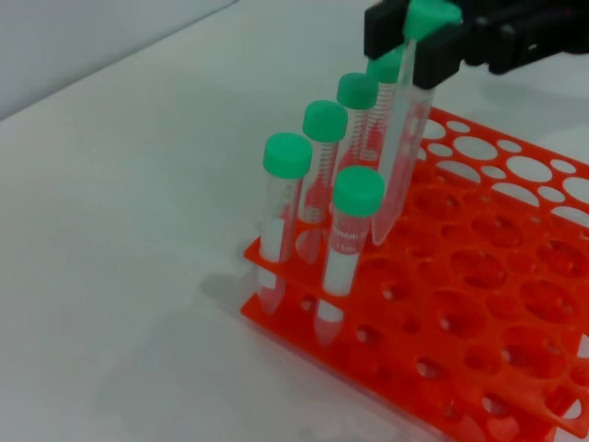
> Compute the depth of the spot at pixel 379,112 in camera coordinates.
Approximately 12.5 inches.
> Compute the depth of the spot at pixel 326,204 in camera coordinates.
Approximately 11.5 inches.
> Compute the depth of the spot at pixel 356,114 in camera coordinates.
Approximately 11.2 inches.
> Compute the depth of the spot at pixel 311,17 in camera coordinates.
Approximately 24.6 inches.
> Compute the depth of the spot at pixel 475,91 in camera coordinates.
Approximately 21.3 inches.
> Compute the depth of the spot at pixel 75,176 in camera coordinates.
Approximately 15.0 inches.
